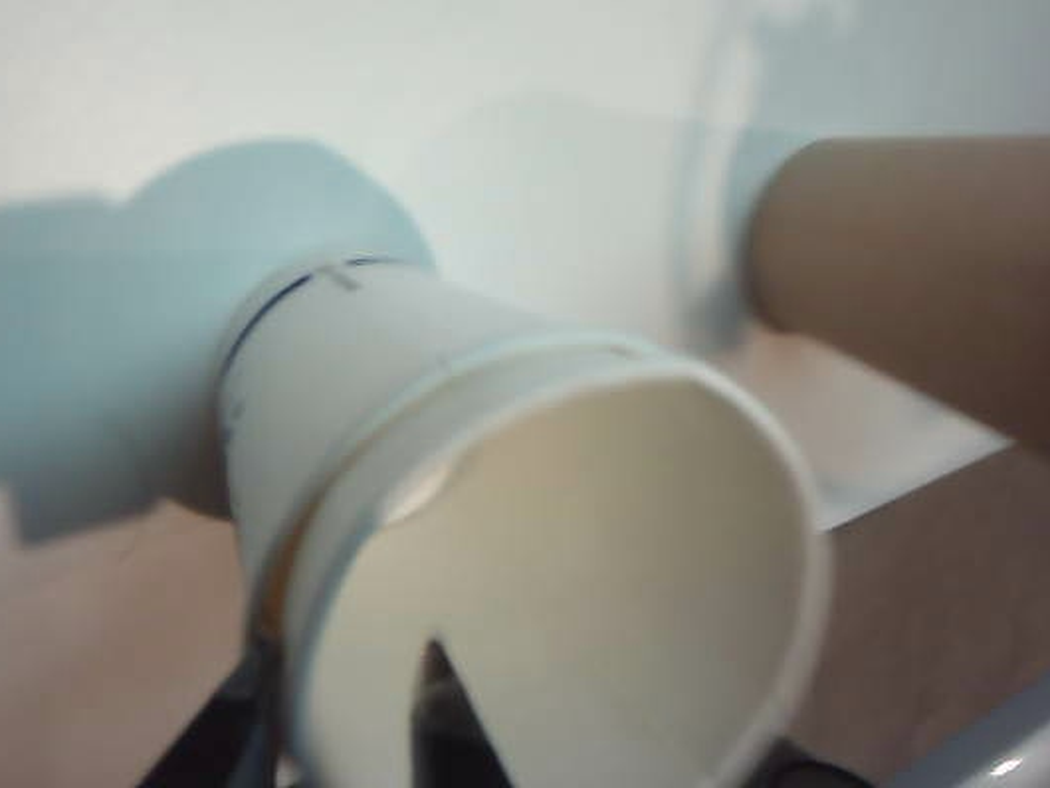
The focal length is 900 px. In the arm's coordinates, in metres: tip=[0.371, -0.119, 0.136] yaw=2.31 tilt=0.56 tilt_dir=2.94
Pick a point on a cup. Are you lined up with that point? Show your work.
Cup: pixel (579, 573)
Going straight down, the gripper lands at: (307, 615)
Gap right in the image: about 0.061 m
Gap up in the image: about -0.021 m (measured in the arm's xy plane; from this camera angle, the point appears above the landing spot)
Image right, in the arm's axes = (cos(yaw), sin(yaw)) = (cos(2.31), sin(2.31)) = (-0.674, 0.739)
Image up, in the arm's axes = (-sin(yaw), cos(yaw)) = (-0.739, -0.674)
Move = gap right * image right + gap up * image up = 0.061 * (-0.674, 0.739) + (-0.021) * (-0.739, -0.674) = (-0.026, 0.059) m
Goal = tip + move = (0.371, -0.119) + (-0.026, 0.059) = (0.345, -0.060) m
Distance to move = sqrt((-0.026)^2 + 0.059^2) = 0.064 m
Lined up (within 0.02 m)? 0.064 >= 0.02, so no
